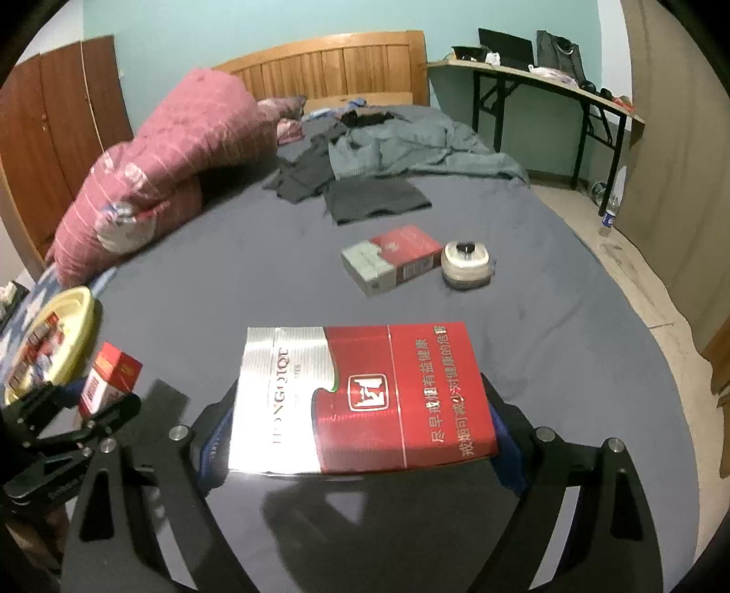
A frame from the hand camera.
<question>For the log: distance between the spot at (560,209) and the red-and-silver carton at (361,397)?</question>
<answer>175.1 centimetres</answer>
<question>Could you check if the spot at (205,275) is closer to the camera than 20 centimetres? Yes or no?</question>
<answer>no</answer>
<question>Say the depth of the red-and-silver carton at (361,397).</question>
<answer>8.7 centimetres</answer>
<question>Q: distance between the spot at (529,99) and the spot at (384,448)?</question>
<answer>192.1 centimetres</answer>
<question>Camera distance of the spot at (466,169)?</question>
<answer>45.6 centimetres</answer>
